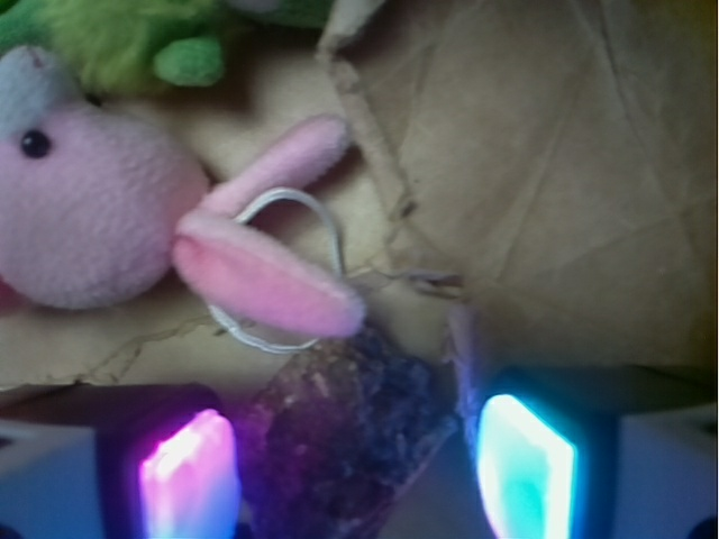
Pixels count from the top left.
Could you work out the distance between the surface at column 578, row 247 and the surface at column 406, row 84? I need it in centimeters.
Close to 4.3 cm.
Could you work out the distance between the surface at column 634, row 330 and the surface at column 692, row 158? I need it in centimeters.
Close to 3.4 cm.
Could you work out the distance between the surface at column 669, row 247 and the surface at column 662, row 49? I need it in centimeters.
Close to 3.7 cm.
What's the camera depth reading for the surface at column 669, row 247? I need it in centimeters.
The surface at column 669, row 247 sits about 6.3 cm away.
